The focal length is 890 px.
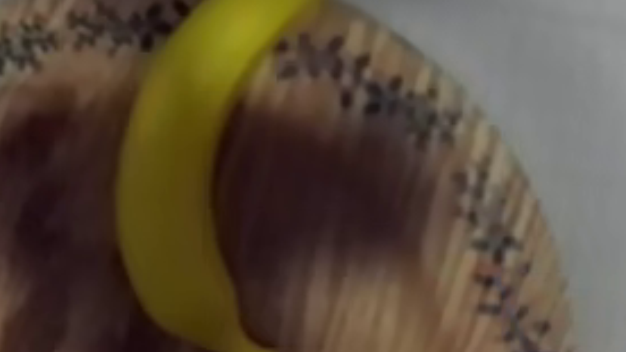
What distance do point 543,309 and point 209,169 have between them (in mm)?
131

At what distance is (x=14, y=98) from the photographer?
31.6 centimetres

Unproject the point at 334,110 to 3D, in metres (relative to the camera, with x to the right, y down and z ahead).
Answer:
(0.008, -0.023, 0.316)

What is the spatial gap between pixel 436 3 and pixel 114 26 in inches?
4.69

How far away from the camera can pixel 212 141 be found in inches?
11.34

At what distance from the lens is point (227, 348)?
12.19 inches

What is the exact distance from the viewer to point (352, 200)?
31.8 centimetres

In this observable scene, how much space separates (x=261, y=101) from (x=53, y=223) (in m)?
0.091

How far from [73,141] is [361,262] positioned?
115mm

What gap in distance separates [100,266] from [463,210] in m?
0.136

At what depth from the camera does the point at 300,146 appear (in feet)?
1.043

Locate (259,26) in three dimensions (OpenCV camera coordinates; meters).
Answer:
(-0.017, -0.049, 0.284)

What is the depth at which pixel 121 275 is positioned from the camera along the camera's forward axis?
32.4 centimetres

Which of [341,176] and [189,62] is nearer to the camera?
[189,62]

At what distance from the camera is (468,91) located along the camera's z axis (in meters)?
0.325

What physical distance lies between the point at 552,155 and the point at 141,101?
0.153m

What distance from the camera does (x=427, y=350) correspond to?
1.047ft

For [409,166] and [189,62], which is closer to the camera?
[189,62]

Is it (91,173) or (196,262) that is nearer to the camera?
(196,262)

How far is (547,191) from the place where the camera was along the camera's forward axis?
32.6cm

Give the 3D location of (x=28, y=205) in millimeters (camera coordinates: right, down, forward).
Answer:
(-107, 11, 322)
